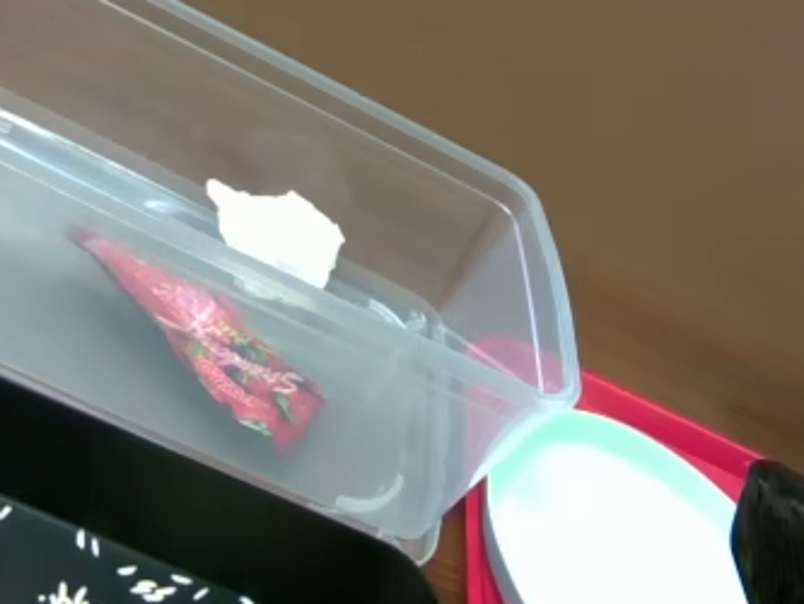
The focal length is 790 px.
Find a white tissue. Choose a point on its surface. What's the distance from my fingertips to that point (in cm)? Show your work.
Where the fingertips would meet: at (355, 501), depth ~ 9.5 cm
White tissue: at (276, 230), depth ~ 37.7 cm
Ahead = object depth - fingertip depth = 37.7 - 9.5 = 28.2 cm
Right of the fingertips ~ -4.1 cm
Down from the fingertips ~ -3.1 cm
Straight-line distance = sqrt(ahead**2 + right**2 + down**2) = sqrt(28.2**2 + (-4.1)**2 + (-3.1)**2) = 28.7 cm
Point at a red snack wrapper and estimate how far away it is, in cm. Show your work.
Pixel: (254, 387)
Edges: (104, 237), (303, 430)
Apparent size = sqrt((303 - 104)**2 + (430 - 237)**2) = 277 px
Physical size ~ 9.9 cm
Distance = focal length * physical size / apparent size = 790 * 9.9 / 277 = 28.2 cm
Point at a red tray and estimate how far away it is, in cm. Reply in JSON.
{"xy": [723, 460], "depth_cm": 47.8}
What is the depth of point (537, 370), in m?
0.291
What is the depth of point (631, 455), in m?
0.416
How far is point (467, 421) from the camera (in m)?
0.272
